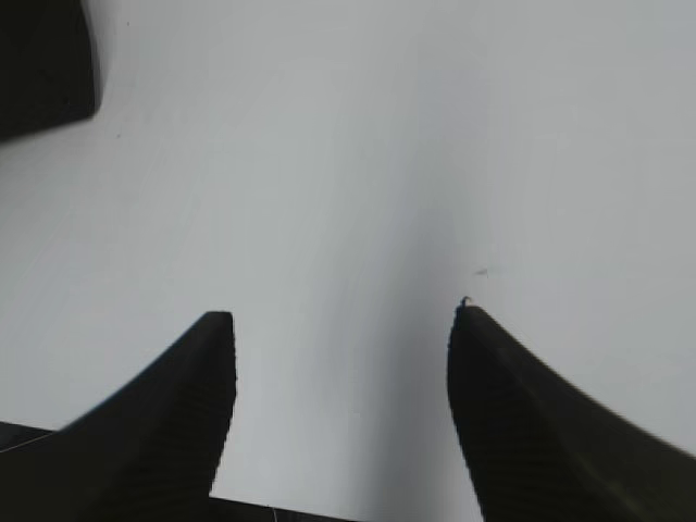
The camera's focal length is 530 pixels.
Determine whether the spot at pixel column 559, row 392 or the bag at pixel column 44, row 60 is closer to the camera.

spot at pixel column 559, row 392

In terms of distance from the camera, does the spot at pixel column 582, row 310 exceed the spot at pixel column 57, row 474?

yes

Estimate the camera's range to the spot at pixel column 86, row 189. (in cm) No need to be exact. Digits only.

40

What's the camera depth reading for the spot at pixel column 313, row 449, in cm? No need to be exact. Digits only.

36

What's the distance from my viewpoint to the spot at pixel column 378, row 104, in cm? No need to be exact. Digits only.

41

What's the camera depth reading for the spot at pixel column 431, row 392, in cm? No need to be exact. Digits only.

37

